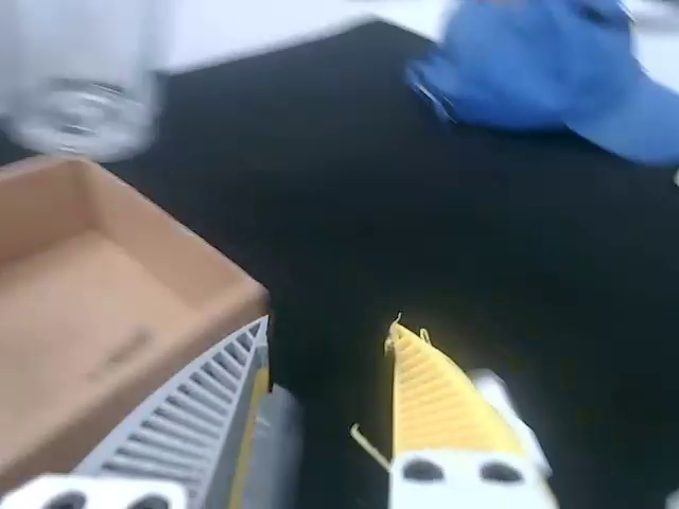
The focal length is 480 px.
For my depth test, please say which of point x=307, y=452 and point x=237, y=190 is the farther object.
point x=237, y=190
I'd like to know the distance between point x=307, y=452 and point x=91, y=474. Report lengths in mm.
141
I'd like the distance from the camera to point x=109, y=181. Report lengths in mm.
264
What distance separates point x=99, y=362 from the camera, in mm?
228
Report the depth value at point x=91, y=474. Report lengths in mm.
75
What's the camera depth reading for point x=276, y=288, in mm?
276
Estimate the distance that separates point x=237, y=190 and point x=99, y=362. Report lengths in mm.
163
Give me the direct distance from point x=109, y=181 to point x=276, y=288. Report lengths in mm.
108
